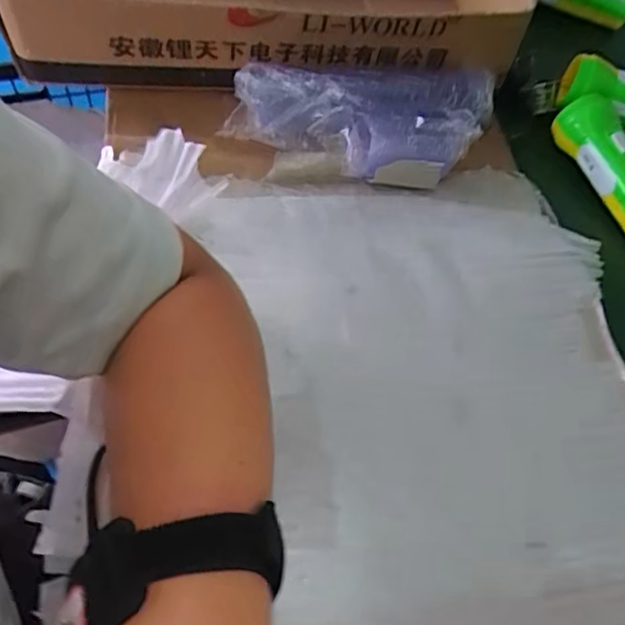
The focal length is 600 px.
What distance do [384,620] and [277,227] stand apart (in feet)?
0.828

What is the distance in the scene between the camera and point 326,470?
34.4 centimetres

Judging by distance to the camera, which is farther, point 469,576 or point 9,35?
point 9,35

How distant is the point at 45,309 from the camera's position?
0.765 ft

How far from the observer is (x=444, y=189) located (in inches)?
18.17

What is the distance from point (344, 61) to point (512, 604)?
1.293 feet

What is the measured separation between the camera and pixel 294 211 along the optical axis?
431mm

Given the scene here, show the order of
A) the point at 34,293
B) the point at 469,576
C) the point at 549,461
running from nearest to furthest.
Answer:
the point at 34,293 → the point at 469,576 → the point at 549,461

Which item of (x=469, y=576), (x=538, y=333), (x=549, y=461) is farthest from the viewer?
(x=538, y=333)

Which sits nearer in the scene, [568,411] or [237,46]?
[568,411]

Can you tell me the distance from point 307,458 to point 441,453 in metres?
0.078

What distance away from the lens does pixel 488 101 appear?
18.48 inches

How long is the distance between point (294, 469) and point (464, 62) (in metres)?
0.355

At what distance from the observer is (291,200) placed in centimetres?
43.9

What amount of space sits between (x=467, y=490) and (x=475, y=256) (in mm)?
164

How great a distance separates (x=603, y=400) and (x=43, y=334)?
327 mm

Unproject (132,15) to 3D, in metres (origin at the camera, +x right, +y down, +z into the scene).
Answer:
(-0.121, -0.200, 0.403)

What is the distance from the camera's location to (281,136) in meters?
0.444

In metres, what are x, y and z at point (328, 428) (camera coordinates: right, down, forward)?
(0.010, 0.069, 0.356)

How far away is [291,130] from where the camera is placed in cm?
44.2

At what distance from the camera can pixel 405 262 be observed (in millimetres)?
414

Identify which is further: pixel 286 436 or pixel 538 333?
pixel 538 333

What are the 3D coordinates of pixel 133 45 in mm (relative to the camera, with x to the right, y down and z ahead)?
(-131, -195, 437)
